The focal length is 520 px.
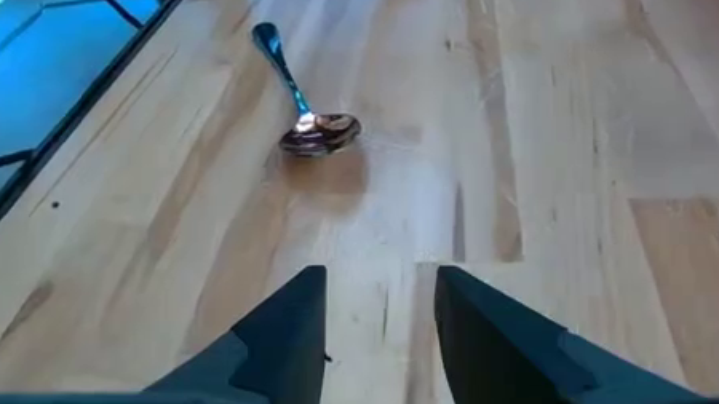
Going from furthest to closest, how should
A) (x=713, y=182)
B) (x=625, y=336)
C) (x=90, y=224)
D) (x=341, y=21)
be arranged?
(x=341, y=21) → (x=90, y=224) → (x=713, y=182) → (x=625, y=336)

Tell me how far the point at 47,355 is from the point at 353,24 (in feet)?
0.92

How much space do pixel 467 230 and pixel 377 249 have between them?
0.124 feet

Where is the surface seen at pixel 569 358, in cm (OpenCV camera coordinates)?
(2.7, 2.0, 6.7)

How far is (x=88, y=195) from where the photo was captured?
27.3 cm

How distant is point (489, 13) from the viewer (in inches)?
13.74

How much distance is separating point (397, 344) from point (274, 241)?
7.5cm

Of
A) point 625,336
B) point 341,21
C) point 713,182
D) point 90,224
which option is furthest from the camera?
point 341,21

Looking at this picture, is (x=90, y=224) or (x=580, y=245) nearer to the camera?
(x=580, y=245)

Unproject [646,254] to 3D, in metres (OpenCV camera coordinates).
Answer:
(0.105, 0.019, 0.194)

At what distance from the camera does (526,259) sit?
202 mm

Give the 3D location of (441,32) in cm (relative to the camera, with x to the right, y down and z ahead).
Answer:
(5.3, -11.1, 34.0)

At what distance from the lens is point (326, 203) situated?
24.1 cm

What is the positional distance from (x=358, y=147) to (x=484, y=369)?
0.643 feet

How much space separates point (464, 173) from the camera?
242 millimetres

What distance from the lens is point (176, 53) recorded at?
38.3cm

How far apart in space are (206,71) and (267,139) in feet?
0.34

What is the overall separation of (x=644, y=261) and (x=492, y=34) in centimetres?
18.7

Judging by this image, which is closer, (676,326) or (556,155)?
(676,326)

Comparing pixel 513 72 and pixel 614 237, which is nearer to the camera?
pixel 614 237

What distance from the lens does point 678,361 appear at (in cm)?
16.4

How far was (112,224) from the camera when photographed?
0.832 feet

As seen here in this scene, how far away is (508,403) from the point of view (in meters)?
0.07
